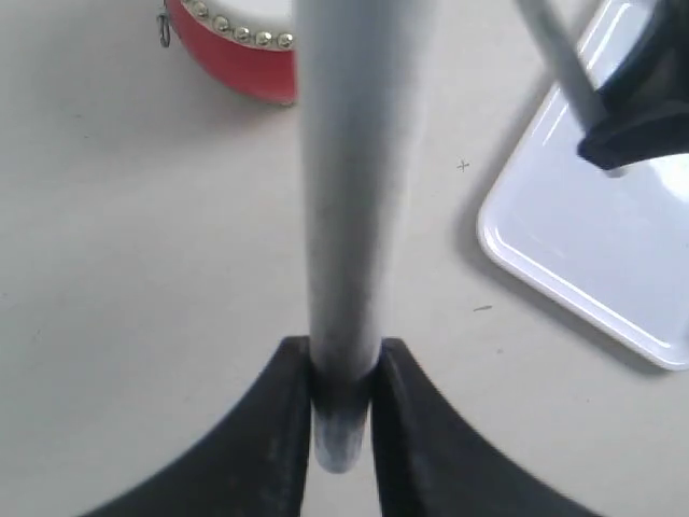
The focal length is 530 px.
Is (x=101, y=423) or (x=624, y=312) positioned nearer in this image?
(x=101, y=423)

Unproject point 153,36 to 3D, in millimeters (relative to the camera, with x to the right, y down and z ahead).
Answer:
(-138, -145, 391)

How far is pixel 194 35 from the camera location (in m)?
0.311

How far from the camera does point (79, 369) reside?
359 millimetres

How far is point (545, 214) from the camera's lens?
397 millimetres

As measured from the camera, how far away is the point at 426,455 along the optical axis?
73 mm

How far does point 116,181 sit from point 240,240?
96 mm

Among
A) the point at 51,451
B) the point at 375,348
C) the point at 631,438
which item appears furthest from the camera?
the point at 631,438

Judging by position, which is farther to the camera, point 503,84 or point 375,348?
point 503,84

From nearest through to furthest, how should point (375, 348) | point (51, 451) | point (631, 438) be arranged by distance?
point (375, 348)
point (51, 451)
point (631, 438)

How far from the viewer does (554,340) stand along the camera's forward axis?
38.8cm

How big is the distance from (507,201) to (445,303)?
89 millimetres

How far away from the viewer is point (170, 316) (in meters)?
0.368

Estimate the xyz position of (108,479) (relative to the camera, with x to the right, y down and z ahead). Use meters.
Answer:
(-0.154, 0.161, 0.352)

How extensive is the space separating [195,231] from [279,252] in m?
0.061

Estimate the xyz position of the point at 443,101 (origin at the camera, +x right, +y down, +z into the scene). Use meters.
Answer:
(0.076, -0.101, 0.403)

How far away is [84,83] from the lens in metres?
0.383

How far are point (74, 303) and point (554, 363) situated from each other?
13.37 inches

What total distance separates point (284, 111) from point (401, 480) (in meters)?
0.344

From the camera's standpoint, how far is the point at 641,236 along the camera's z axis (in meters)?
0.402

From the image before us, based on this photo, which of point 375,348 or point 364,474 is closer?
point 375,348

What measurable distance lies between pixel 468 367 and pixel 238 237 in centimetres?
18.9

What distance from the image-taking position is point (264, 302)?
0.374m
